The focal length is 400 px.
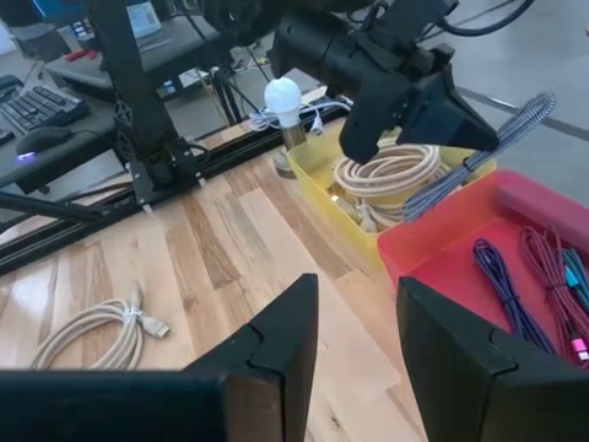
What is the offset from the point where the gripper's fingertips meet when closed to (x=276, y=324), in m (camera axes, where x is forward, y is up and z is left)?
(-0.032, 0.000, 0.022)

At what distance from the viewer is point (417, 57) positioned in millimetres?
310

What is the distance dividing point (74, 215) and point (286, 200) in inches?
14.42

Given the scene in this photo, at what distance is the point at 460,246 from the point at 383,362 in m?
0.170

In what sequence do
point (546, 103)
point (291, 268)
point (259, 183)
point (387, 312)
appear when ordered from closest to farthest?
point (546, 103) < point (387, 312) < point (291, 268) < point (259, 183)

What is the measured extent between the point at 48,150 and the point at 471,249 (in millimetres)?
908

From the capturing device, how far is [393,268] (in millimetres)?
400

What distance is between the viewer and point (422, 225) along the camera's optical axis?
43.2 centimetres

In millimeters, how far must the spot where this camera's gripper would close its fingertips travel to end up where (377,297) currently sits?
347

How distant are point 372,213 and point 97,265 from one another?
43.9cm

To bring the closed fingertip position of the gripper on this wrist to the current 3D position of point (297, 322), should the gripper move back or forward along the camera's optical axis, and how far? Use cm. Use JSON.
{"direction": "back", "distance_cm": 3.2}

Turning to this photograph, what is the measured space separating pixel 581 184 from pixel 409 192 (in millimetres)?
1556

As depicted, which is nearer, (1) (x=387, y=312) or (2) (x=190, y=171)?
(1) (x=387, y=312)

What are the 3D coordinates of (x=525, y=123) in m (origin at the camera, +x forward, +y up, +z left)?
(0.298, 0.075, -0.179)

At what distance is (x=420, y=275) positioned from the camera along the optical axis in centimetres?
44.4

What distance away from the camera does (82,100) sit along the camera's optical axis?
3.518 ft

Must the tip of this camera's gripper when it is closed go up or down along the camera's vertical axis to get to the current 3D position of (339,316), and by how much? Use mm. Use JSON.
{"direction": "down", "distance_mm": 85}

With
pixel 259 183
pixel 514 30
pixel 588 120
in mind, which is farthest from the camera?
pixel 514 30

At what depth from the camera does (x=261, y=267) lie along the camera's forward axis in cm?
53.5

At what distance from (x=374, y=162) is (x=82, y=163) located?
2.426ft

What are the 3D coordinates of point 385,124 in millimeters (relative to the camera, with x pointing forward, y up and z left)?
(282, 68, -65)

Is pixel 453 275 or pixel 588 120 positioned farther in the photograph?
pixel 588 120

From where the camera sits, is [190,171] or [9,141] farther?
[9,141]

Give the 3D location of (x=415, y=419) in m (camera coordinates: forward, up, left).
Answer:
(0.333, -0.169, -0.103)

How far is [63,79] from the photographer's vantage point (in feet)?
3.865

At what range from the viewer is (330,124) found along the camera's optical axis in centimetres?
77.8

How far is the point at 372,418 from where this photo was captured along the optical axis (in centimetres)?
34.6
